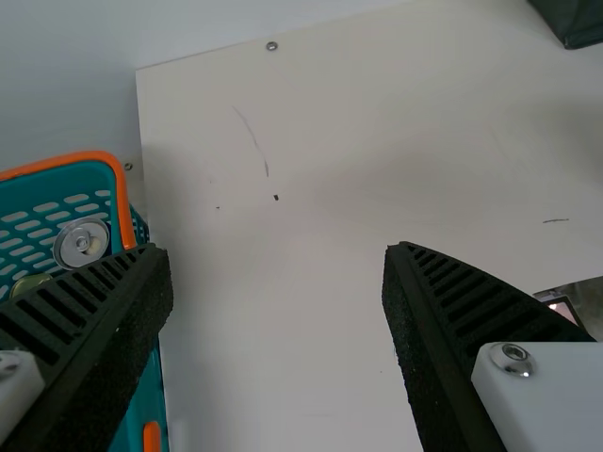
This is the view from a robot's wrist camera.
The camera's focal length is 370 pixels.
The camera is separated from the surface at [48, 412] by 0.06 m.
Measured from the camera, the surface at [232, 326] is 0.31 m away.
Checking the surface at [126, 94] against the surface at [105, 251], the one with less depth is the surface at [105, 251].
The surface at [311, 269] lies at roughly 0.33 m from the camera.
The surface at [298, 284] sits 0.32 m from the camera.
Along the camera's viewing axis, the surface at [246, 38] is 0.45 m out.
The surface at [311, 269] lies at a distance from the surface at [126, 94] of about 0.34 m.
